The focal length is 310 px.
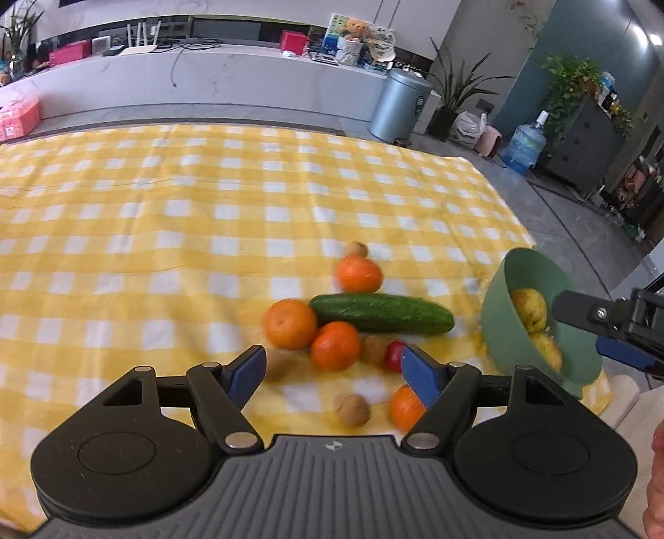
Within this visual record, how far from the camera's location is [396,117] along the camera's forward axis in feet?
4.754

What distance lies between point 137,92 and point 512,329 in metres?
1.784

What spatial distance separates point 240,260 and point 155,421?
0.263 m

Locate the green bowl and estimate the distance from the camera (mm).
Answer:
[498, 315], 287 mm

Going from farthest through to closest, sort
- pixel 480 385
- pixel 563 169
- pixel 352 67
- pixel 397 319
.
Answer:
pixel 563 169 → pixel 352 67 → pixel 397 319 → pixel 480 385

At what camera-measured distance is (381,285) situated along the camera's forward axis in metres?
0.311

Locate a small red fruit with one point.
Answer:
[394, 355]

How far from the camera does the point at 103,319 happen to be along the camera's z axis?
0.737 feet

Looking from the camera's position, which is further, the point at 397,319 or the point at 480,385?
the point at 397,319

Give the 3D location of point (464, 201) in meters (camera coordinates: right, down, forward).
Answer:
(0.246, -0.139, 0.533)

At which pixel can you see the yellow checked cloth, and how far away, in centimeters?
(166, 207), 32.4 centimeters

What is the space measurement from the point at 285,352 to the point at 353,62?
1.756 meters

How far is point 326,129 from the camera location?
57.76 inches

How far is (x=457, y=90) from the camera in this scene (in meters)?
1.628

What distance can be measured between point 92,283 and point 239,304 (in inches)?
6.25

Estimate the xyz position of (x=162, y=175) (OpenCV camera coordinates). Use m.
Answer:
(-0.232, -0.137, 0.360)

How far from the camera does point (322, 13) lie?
1.268 metres

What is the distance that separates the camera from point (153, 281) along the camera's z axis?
26.3 centimetres

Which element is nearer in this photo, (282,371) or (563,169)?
(282,371)

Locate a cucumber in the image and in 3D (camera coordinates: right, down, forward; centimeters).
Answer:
[382, 314], at (4.5, 3.5, 27.8)

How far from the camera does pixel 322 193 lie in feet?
1.364
